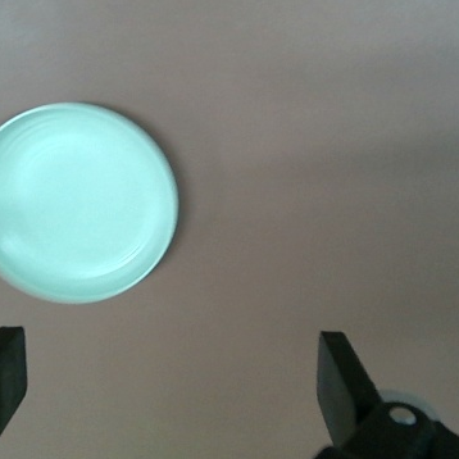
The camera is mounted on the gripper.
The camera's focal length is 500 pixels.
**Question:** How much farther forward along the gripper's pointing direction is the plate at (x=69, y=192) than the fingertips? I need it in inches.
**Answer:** approx. 13 in

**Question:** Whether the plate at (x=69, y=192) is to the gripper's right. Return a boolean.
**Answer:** false

